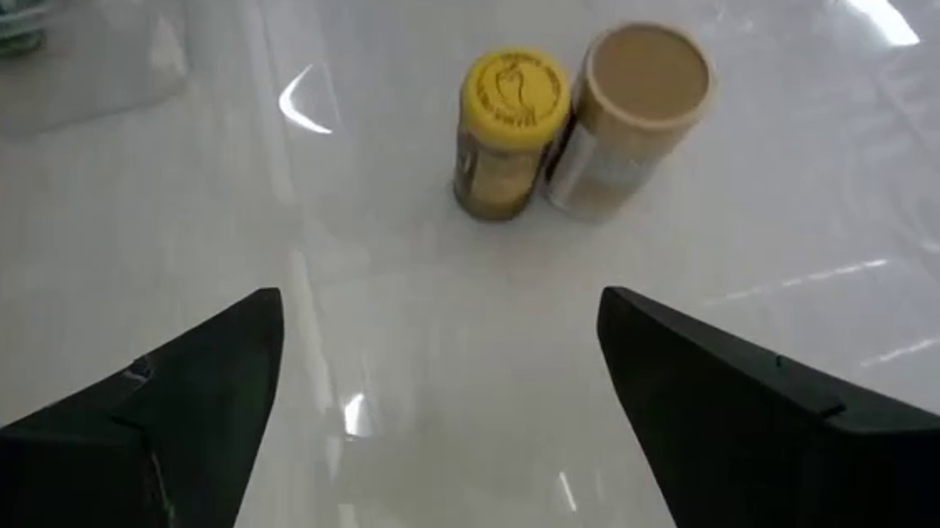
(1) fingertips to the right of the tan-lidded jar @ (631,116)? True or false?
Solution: False.
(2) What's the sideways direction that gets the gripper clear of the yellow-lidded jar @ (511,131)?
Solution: Left.
